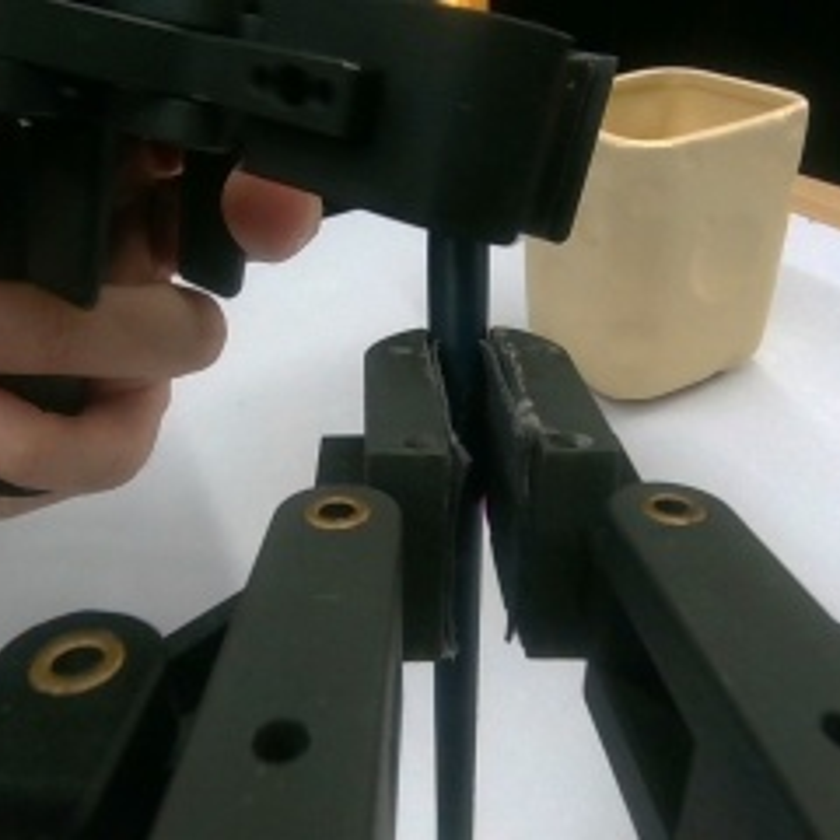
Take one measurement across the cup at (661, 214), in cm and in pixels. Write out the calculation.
Real size ~ 13.8 cm
Opposite edges: (621, 396), (693, 71)
Size in pixels = sqrt((693 - 621)**2 + (396 - 71)**2) = 333 px
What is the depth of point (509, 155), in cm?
7.7
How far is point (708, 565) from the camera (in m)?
0.065
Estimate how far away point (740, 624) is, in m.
0.058
